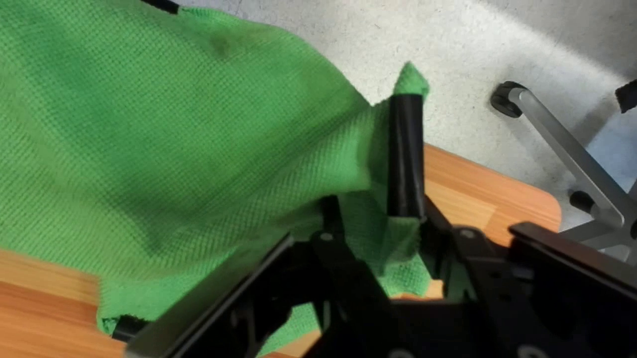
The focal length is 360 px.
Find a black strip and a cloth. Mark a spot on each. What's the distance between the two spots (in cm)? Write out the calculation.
Black strip: at (406, 154), depth ~ 13.3 cm
Cloth: at (174, 139), depth ~ 15.7 cm
Offset across the image ~ 9.4 cm
Depth offset = 15.7 - 13.3 = 2.4 cm
Distance = sqrt(offset across the image**2 + depth offset**2) = sqrt(9.4**2 + 2.4**2) = 9.7 cm
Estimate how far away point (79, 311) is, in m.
0.187
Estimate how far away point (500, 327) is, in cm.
7.8
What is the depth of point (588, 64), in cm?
79.6
